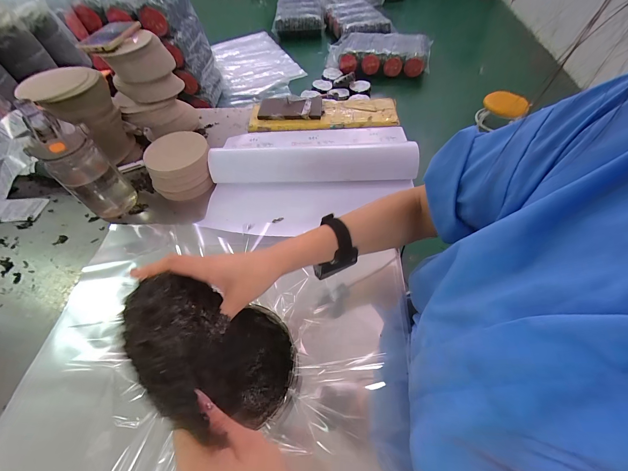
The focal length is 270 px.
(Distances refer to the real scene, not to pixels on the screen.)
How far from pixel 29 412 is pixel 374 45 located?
7.677 feet

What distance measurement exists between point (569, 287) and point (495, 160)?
0.472 feet

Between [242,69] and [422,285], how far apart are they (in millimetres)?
2703

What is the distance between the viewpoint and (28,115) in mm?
476

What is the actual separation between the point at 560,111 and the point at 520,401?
0.23 metres

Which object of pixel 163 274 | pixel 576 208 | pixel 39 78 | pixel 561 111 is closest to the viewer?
pixel 576 208

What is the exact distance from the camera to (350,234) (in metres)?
0.39

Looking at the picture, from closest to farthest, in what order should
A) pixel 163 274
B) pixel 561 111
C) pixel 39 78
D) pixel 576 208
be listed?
pixel 576 208, pixel 561 111, pixel 163 274, pixel 39 78

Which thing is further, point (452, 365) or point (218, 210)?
point (218, 210)

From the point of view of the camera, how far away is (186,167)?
600 millimetres

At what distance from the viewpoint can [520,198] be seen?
0.784 feet

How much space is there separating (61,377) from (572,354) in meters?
0.64

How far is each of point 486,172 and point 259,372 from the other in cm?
38.8

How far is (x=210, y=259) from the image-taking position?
32.3cm

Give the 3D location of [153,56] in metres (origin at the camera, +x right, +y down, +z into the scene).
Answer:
(-0.402, -0.449, 0.675)

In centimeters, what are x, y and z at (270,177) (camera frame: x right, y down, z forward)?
(-10.4, -13.9, 64.8)

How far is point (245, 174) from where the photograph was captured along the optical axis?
64.2cm

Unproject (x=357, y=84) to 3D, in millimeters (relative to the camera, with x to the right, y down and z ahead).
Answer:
(304, -1058, 1884)

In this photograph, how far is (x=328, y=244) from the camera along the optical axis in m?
0.38

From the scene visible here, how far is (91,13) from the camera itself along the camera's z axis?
1.63 metres

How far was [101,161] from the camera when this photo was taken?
572mm

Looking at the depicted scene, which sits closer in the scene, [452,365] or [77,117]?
[452,365]
